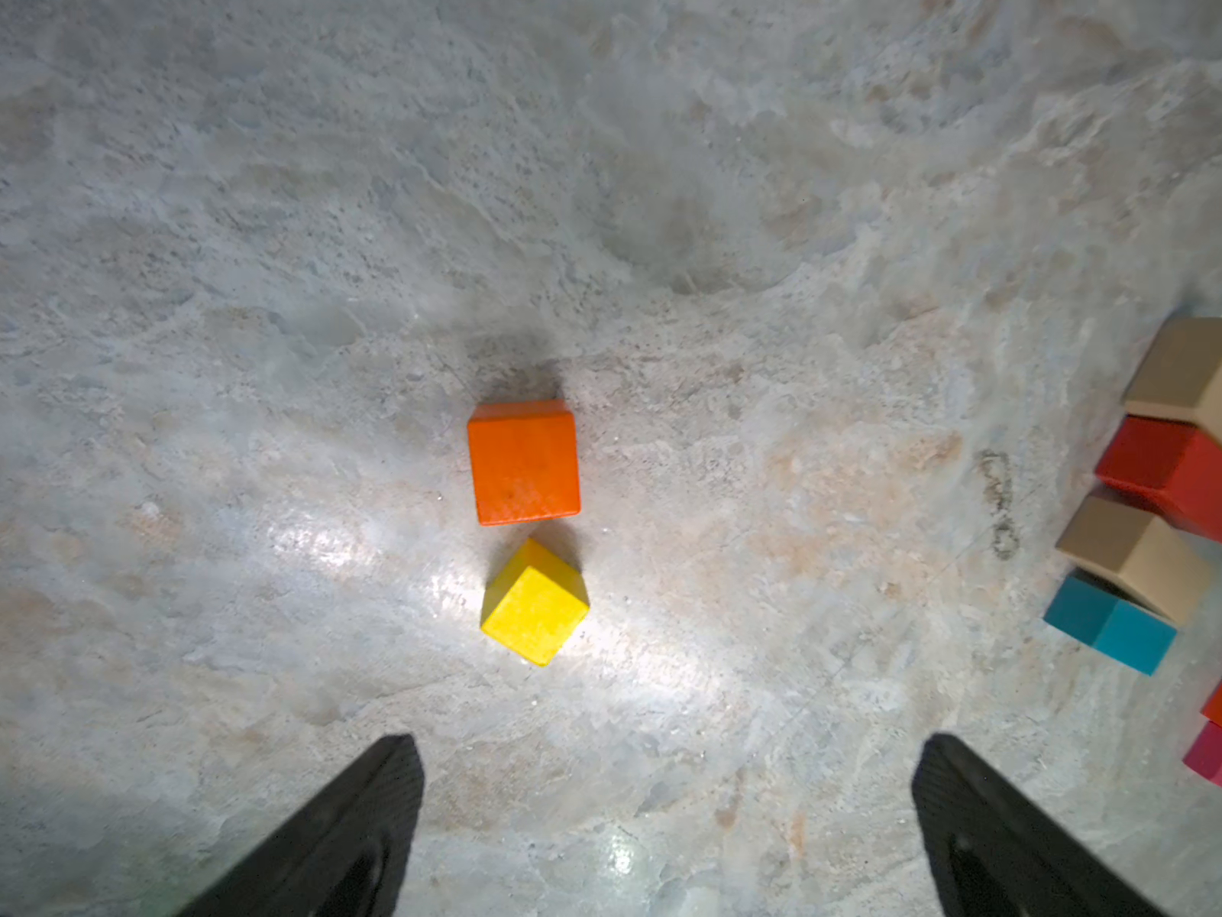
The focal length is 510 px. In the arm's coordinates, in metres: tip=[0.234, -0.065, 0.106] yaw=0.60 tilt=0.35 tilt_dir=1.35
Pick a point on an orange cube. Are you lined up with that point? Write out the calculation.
Orange cube: at (522, 460)
Going straight down, the gripper lands at: (593, 552)
Gap right in the picture ~ -0.023 m
Gap up in the picture ~ 0.040 m
Picture right, in the arm's axes = (cos(yaw), sin(yaw)) = (cos(0.60), sin(0.60)) = (0.825, 0.565)
Picture up, in the arm's axes = (-sin(yaw), cos(yaw)) = (-0.565, 0.825)
Move = gap right * picture right + gap up * picture up = -0.023 * (0.825, 0.565) + 0.040 * (-0.565, 0.825) = (-0.042, 0.020) m
Goal = tip + move = (0.234, -0.065) + (-0.042, 0.020) = (0.192, -0.045) m
Distance to move = sqrt((-0.042)**2 + 0.020**2) = 0.047 m
Lined up (within 0.02 m)? 0.047 >= 0.02, so no
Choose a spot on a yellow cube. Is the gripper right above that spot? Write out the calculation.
Yellow cube: at (533, 601)
Going straight down, the gripper lands at: (593, 552)
Gap right in the picture ~ -0.023 m
Gap up in the picture ~ -0.003 m
Picture right, in the arm's axes = (cos(yaw), sin(yaw)) = (cos(0.60), sin(0.60)) = (0.825, 0.565)
Picture up, in the arm's axes = (-sin(yaw), cos(yaw)) = (-0.565, 0.825)
Move = gap right * picture right + gap up * picture up = -0.023 * (0.825, 0.565) + (-0.003) * (-0.565, 0.825) = (-0.017, -0.015) m
Goal = tip + move = (0.234, -0.065) + (-0.017, -0.015) = (0.217, -0.080) m
Distance to move = sqrt((-0.017)**2 + (-0.015)**2) = 0.023 m
Lined up (within 0.02 m)? 0.023 >= 0.02, so no
